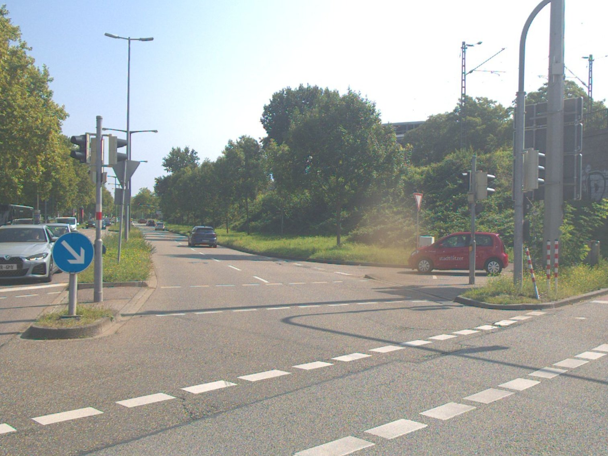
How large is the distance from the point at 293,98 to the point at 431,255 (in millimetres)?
47448

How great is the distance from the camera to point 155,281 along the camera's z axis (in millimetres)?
17983

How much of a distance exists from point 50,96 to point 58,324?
2174 inches

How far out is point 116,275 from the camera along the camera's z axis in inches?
624

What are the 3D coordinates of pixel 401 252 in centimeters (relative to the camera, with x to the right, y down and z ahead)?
(436, 104, 2907)

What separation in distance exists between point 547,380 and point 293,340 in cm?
359

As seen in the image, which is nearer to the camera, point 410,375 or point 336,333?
point 410,375

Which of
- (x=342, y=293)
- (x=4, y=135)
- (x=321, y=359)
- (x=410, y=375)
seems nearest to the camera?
(x=410, y=375)

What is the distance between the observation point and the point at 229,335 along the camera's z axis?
362 inches

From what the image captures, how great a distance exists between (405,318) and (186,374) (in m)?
5.31

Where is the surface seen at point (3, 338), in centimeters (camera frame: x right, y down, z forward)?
(-415, 146, 912)

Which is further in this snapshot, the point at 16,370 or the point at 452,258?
the point at 452,258

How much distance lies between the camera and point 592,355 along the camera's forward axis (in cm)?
800

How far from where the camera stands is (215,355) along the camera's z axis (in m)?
7.82

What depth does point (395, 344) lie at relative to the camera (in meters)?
8.70

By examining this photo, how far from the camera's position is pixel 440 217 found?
34703mm

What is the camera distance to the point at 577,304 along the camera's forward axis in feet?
43.8

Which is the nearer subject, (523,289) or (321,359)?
(321,359)

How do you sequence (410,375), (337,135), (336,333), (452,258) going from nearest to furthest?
(410,375) → (336,333) → (452,258) → (337,135)

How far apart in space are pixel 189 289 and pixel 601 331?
9408 mm

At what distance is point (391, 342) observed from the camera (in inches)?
349

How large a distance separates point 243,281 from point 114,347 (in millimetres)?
9955

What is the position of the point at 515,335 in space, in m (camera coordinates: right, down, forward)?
(3.13, 1.51, 9.54)
